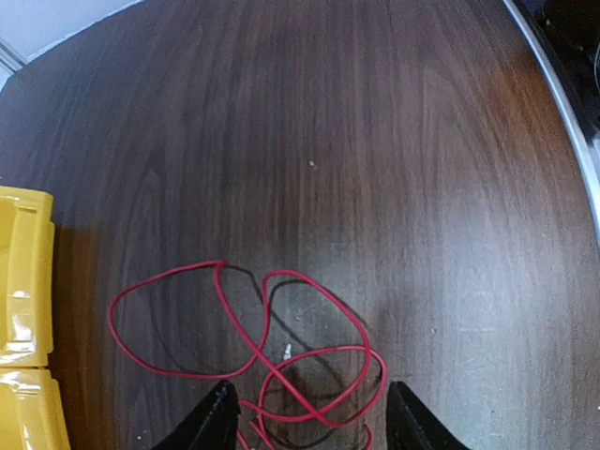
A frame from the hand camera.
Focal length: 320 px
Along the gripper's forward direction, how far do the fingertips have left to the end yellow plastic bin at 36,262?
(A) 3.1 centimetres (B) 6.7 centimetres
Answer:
B
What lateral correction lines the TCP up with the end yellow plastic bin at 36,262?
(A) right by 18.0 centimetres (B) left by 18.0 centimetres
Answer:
B
